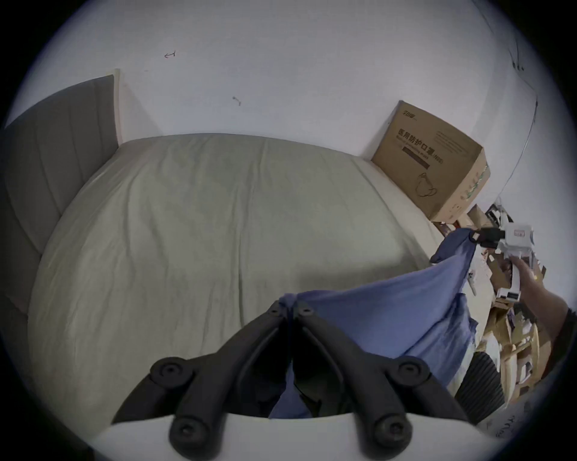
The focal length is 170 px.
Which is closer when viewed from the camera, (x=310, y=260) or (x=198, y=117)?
(x=310, y=260)

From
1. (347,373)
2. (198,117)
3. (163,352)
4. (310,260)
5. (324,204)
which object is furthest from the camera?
(198,117)

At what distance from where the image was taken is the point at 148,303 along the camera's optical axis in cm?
18.1

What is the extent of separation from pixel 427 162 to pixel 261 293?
100.3 centimetres

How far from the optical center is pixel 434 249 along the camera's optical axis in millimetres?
507

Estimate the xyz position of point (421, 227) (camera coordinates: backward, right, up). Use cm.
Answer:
(-59.0, 56.9, 1.8)

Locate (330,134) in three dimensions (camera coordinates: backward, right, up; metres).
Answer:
(-0.842, 0.231, 0.542)

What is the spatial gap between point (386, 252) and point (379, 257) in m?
0.04

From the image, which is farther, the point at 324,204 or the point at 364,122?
the point at 364,122

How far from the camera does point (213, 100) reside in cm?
55.5

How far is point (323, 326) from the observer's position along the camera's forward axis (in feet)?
0.24

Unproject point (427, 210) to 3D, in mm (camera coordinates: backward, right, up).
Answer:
(-701, 727, 111)

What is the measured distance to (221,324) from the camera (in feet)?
0.66

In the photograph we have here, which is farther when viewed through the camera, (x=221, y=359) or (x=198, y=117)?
(x=198, y=117)

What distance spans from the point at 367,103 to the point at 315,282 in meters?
1.00

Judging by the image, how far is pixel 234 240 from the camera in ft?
1.00

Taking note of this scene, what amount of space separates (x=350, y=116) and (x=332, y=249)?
2.753 feet

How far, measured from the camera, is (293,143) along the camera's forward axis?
2.547ft

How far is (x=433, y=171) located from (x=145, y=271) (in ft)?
3.74

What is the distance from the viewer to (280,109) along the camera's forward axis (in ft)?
2.22

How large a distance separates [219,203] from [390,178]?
98.0 centimetres

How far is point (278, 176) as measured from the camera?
50.1 centimetres

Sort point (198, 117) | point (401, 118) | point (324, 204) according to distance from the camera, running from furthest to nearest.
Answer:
point (401, 118) → point (198, 117) → point (324, 204)
